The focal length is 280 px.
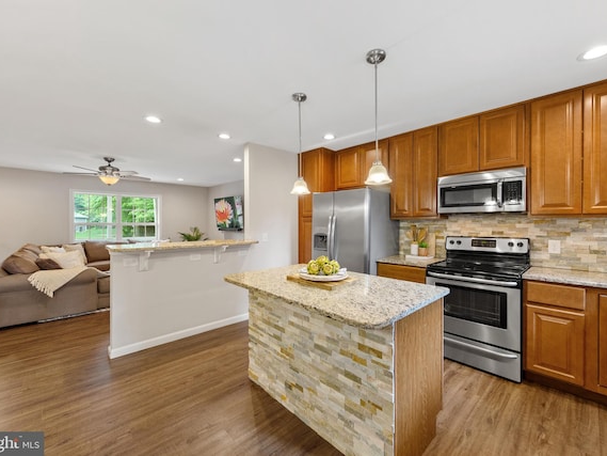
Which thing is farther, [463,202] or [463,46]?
[463,202]

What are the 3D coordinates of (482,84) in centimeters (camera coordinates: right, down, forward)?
(140, -111, 211)

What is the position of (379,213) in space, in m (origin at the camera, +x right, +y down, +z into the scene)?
(0.89, -0.18, 3.21)

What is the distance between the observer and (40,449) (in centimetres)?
164

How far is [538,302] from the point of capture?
2.11 meters

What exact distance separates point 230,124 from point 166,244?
1.53m

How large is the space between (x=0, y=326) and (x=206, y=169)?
3626 millimetres

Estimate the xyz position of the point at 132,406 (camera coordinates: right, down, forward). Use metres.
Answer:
(-1.21, 1.27, 2.01)

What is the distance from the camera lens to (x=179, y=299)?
320 centimetres

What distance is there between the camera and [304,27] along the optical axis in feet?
4.98

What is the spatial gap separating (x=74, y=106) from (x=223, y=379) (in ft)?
9.14

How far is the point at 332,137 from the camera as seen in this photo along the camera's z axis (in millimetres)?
3367

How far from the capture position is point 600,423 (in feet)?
5.70

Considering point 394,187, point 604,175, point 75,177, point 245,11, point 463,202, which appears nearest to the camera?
point 245,11

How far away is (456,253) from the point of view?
3.00 metres

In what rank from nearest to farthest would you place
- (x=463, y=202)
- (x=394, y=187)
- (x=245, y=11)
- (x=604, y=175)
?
(x=245, y=11)
(x=604, y=175)
(x=463, y=202)
(x=394, y=187)

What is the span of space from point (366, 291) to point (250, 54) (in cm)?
165

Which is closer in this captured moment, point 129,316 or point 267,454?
point 267,454

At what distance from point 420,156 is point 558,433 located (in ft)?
8.30

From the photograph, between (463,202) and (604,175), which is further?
(463,202)

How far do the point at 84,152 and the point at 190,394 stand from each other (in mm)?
3967

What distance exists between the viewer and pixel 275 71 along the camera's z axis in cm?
195

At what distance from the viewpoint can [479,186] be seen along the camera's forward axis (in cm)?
267
